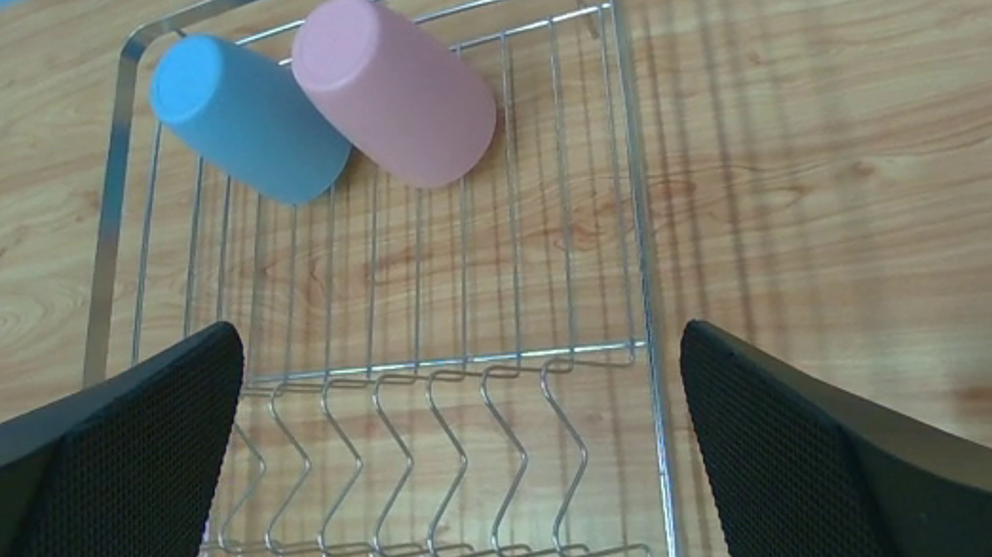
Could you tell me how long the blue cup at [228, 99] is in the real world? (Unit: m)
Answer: 0.120 m
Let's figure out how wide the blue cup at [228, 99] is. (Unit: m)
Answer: 0.065 m
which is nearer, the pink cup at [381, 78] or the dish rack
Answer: the pink cup
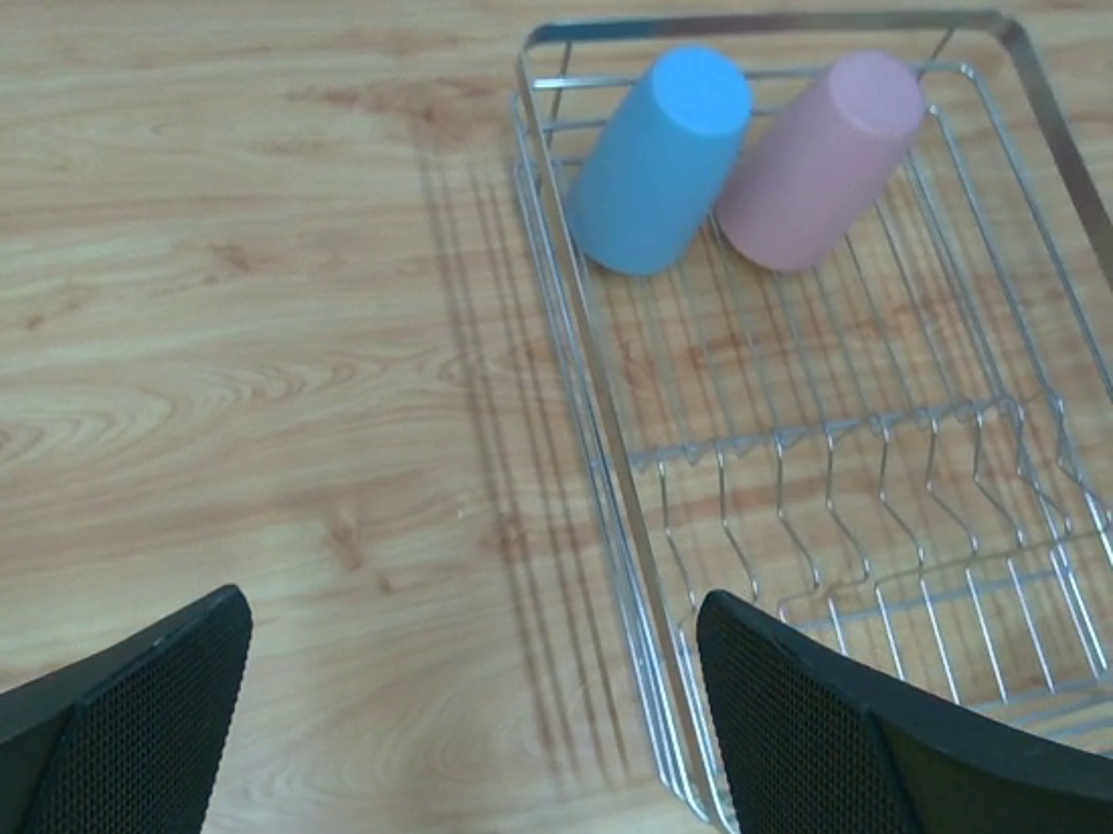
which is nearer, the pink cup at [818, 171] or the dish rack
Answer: the pink cup
